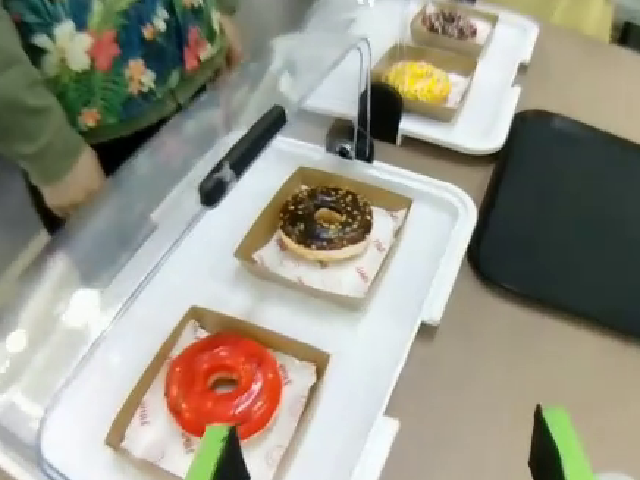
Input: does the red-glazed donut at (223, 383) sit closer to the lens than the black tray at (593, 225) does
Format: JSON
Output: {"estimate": true}
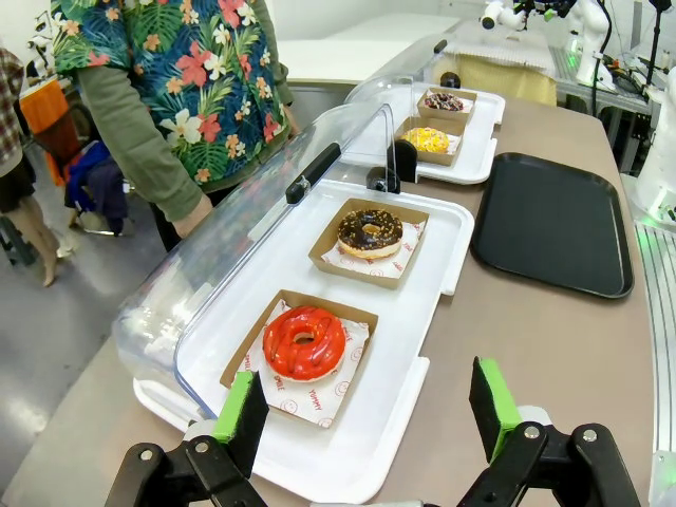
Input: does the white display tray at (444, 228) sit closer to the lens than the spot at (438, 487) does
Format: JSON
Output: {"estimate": false}
